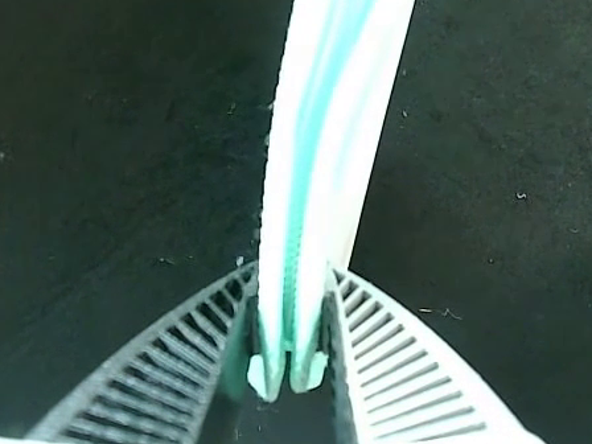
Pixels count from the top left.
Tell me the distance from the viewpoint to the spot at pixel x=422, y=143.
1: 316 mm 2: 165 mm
1
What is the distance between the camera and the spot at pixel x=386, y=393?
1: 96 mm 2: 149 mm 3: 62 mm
1
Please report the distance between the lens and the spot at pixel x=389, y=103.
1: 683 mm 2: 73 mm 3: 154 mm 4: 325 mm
4
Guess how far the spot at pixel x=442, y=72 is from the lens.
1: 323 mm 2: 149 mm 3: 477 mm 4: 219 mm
1
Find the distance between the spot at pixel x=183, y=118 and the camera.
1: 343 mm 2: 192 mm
1
